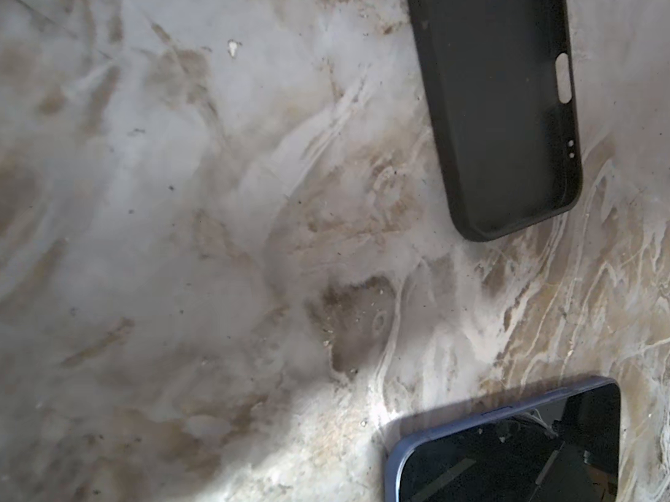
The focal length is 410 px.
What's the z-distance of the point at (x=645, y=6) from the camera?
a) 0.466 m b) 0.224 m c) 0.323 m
b
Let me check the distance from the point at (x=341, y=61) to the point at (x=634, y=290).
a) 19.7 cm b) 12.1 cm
a
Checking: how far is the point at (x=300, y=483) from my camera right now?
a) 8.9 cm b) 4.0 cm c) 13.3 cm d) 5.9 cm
c
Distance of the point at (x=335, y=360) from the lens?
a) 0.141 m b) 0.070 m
a
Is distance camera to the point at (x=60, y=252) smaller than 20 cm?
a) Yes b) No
a
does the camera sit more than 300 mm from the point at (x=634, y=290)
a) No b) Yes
a
